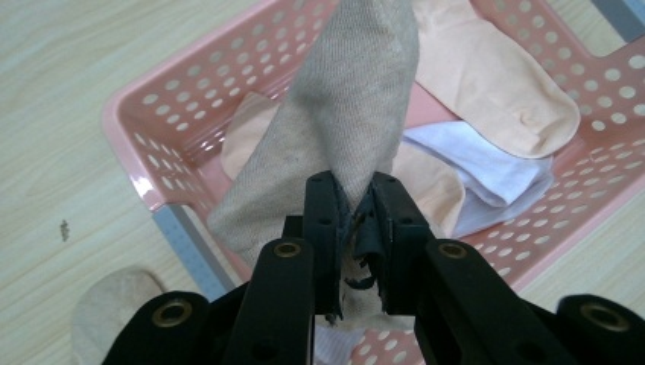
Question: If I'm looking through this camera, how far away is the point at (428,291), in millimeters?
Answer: 74mm

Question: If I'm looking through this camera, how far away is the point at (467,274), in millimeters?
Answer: 65mm

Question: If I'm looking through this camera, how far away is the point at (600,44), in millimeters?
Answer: 287mm

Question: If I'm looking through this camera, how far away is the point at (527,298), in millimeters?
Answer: 255mm

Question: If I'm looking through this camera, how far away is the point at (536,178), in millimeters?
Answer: 234mm

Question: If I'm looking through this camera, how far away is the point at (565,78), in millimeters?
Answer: 248mm

